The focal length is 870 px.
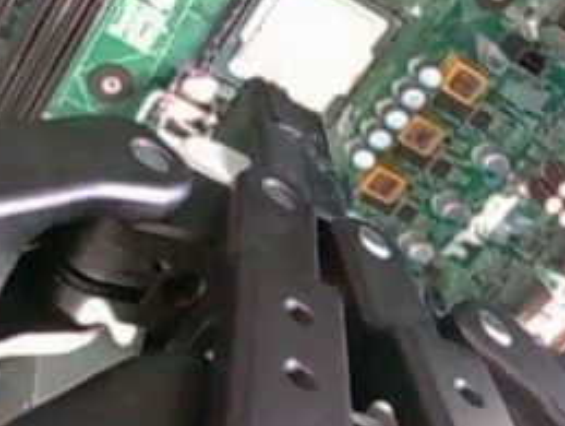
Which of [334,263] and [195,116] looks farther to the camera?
[195,116]

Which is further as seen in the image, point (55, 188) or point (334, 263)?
point (334, 263)

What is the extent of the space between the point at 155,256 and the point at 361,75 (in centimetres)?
13.5

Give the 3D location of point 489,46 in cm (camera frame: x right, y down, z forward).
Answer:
(5.7, -4.6, 24.2)

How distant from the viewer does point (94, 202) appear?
104mm

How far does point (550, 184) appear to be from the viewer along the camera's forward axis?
262 millimetres

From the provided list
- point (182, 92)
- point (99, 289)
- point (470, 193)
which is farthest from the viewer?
point (470, 193)

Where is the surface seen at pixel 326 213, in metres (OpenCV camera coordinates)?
(0.006, 0.000, 0.134)

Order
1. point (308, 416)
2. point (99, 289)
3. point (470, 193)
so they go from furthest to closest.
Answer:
point (470, 193), point (99, 289), point (308, 416)

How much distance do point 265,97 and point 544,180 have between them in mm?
130

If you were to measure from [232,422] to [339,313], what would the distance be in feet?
0.093

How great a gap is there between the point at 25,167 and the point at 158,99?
0.442ft

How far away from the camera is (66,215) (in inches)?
4.01

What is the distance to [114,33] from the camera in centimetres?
22.4

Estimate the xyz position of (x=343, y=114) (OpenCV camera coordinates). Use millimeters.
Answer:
(17, -28, 245)

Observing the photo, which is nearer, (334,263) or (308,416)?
(308,416)

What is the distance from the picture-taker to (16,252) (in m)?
0.099

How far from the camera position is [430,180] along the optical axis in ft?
0.865

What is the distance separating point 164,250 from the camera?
11.4 cm

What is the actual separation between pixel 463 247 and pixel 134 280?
0.598 feet

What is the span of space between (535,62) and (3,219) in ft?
0.590

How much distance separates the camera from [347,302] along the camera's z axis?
0.117m

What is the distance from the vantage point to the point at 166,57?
0.230 m
